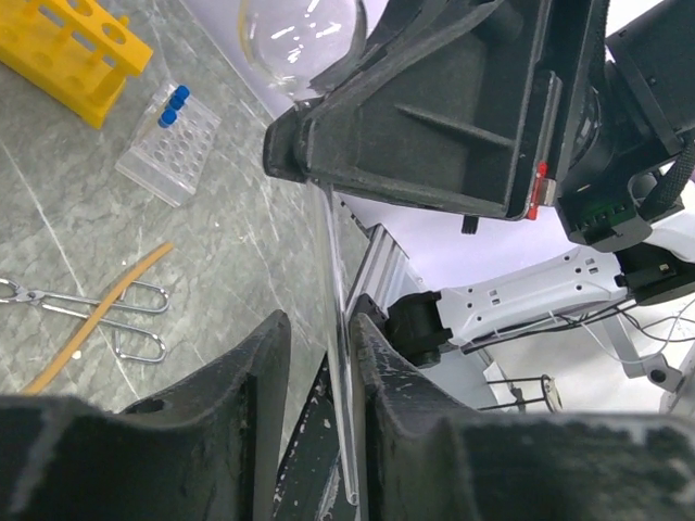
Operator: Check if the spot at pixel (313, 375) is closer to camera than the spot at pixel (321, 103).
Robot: no
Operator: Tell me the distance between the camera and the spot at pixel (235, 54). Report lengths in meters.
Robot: about 0.720 meters
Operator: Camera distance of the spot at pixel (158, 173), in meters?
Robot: about 0.469 meters
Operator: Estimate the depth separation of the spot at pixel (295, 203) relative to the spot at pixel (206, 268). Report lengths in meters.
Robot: about 0.182 meters
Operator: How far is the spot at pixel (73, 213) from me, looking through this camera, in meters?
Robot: about 0.412 meters
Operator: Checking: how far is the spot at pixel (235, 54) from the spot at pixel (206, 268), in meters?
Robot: about 0.391 meters
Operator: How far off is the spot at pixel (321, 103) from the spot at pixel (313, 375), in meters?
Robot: about 0.488 meters
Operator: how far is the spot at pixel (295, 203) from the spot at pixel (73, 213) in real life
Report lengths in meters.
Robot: about 0.326 meters
